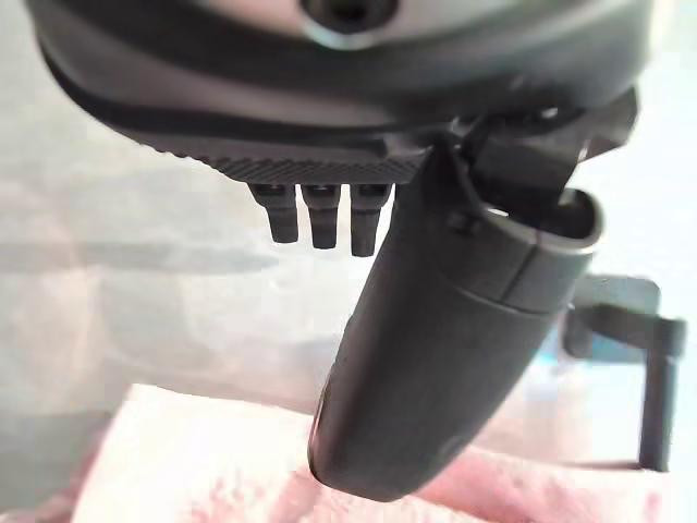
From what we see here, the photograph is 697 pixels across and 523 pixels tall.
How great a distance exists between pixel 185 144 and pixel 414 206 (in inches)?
1.75

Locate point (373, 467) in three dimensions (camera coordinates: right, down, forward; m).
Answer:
(0.005, 0.044, 0.075)

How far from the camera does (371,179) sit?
7.7cm

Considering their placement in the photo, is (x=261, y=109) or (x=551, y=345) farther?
(x=551, y=345)

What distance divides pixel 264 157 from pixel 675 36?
251mm

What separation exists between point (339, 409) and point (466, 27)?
0.07 meters

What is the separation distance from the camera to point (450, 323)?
2.12 inches

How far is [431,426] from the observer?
0.212ft

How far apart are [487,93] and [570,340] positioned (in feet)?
0.63

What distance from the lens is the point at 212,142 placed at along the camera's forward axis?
6.0 centimetres

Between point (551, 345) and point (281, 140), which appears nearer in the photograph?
point (281, 140)

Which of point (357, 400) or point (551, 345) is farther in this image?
point (551, 345)

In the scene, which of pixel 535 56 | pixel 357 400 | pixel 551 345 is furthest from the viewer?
pixel 551 345

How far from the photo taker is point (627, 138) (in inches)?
2.18

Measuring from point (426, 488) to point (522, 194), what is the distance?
13.8 centimetres

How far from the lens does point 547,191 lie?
5.2cm

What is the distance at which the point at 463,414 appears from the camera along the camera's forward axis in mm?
62

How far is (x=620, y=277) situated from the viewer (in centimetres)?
18.6

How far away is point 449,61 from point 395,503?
0.16 m

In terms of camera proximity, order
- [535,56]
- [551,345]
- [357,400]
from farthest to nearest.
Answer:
1. [551,345]
2. [357,400]
3. [535,56]

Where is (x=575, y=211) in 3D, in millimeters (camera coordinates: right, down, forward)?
(36, -10, 52)

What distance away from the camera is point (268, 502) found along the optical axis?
13.8 cm

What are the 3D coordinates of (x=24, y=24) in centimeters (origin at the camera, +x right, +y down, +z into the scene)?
(-19.3, -14.8, 18.9)
